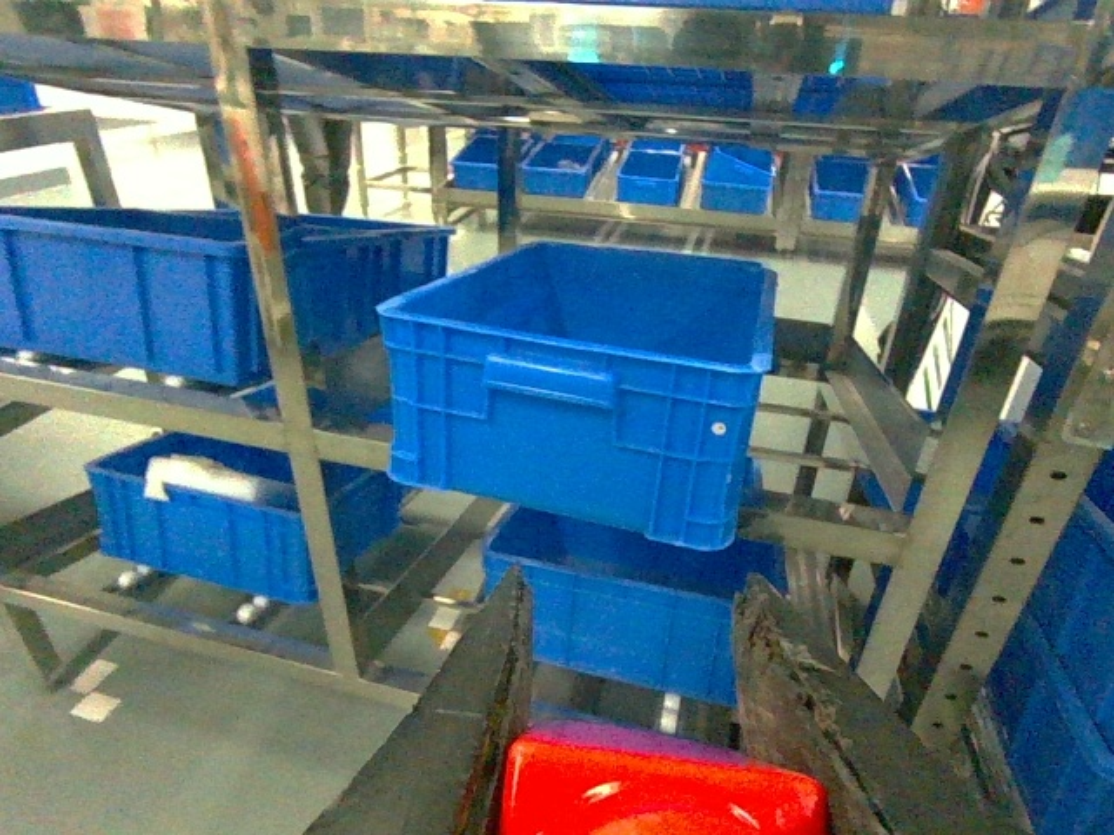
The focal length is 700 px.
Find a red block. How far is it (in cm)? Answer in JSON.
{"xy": [662, 792], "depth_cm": 6.4}
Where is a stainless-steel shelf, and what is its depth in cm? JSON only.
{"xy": [281, 348], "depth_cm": 73.2}
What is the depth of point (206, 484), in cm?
110.6
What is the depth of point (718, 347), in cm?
93.8
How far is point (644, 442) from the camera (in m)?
0.561
